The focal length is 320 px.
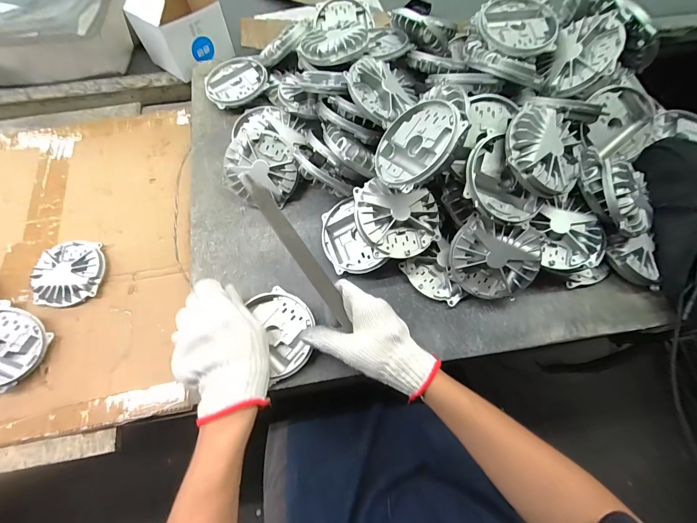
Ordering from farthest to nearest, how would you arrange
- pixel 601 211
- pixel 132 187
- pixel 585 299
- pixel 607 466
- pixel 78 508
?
1. pixel 607 466
2. pixel 78 508
3. pixel 132 187
4. pixel 585 299
5. pixel 601 211

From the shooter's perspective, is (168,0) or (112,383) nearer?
(112,383)

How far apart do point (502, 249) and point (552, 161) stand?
113mm

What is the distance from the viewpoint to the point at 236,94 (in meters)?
0.566

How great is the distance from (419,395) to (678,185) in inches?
19.17

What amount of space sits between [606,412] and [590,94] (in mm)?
1227

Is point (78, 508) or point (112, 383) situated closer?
point (112, 383)

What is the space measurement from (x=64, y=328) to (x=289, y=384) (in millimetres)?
383

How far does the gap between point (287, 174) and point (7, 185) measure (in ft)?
1.852

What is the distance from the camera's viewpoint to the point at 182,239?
53.1 cm

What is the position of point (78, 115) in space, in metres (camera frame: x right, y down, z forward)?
(-0.568, -0.306, 0.681)

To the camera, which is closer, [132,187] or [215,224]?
[215,224]

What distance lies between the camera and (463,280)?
426 millimetres

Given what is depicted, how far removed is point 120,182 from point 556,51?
29.96 inches

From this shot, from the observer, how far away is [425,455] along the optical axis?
0.483m

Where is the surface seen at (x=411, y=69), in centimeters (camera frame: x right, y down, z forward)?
(10.5, -31.6, 53.4)

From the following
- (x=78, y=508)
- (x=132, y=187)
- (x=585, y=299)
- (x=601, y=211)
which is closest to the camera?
(x=601, y=211)

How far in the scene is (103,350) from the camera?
1.636 feet

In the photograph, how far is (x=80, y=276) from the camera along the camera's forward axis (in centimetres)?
51.8

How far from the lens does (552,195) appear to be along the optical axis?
0.382 meters

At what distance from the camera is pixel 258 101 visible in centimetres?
57.4

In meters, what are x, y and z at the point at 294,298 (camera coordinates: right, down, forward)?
(-0.073, 0.049, 0.436)

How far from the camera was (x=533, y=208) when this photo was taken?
39.4 centimetres
